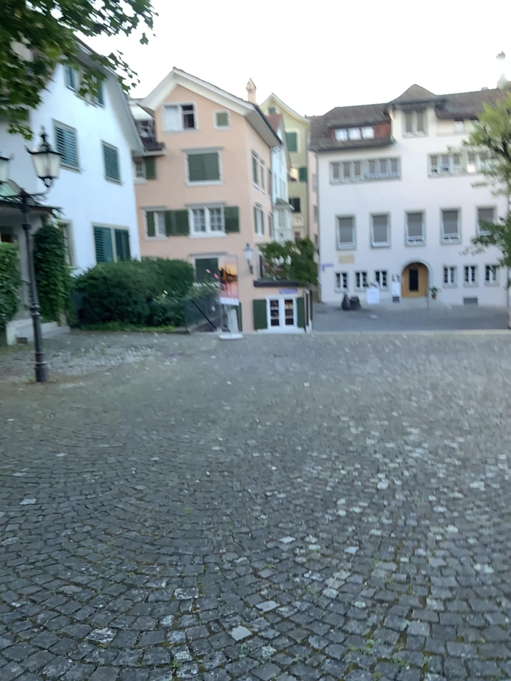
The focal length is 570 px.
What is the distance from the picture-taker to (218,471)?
4.34m

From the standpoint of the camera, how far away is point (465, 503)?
11.7 ft

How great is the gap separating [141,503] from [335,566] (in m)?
1.48

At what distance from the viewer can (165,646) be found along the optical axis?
7.21 feet

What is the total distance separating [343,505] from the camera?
3.56 metres

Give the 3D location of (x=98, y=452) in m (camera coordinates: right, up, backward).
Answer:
(-1.33, -1.02, -4.87)

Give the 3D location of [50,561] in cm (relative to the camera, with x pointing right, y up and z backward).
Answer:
(-105, -117, -292)

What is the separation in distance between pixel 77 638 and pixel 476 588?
5.66ft

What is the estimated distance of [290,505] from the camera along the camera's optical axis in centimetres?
359

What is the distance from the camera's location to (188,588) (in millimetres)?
2621

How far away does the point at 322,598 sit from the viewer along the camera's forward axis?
2.48 meters

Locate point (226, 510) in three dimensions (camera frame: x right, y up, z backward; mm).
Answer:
(-174, -1104, -3537)

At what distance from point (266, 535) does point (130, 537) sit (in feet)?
2.50

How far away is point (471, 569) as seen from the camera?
273 cm

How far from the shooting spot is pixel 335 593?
252 centimetres
